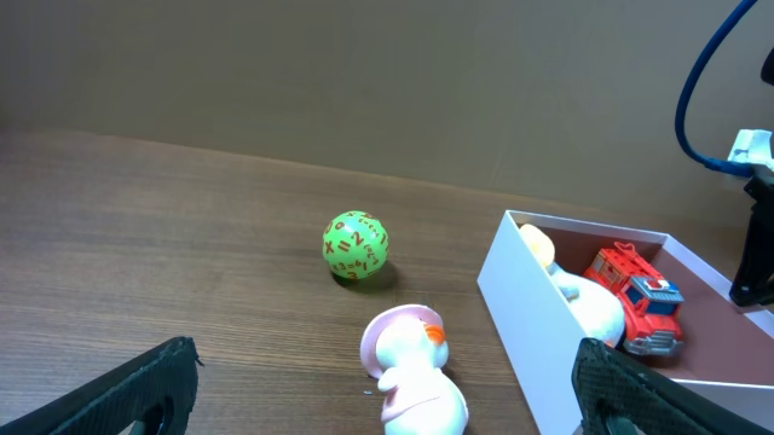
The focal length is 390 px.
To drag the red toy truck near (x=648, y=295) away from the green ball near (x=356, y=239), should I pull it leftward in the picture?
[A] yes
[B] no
[B] no
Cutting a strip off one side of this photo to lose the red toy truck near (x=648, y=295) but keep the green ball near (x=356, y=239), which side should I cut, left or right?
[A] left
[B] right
[B] right
